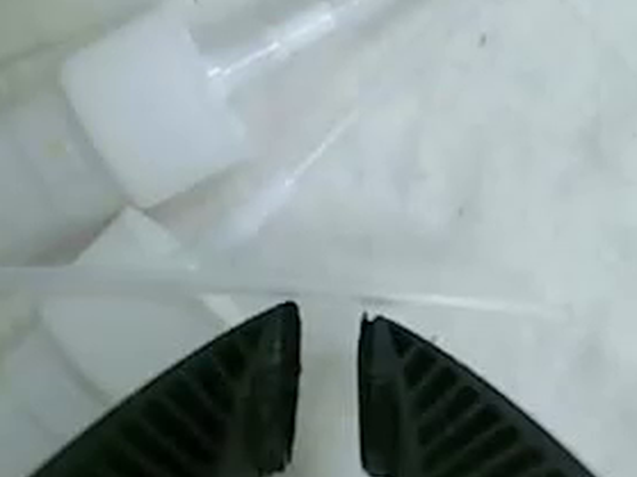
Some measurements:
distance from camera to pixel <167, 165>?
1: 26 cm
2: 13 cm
2
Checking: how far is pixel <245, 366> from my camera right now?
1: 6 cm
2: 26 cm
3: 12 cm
3
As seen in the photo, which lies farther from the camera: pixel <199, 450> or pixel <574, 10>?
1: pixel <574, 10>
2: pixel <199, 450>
1
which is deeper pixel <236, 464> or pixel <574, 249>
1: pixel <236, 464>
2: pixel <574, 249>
2
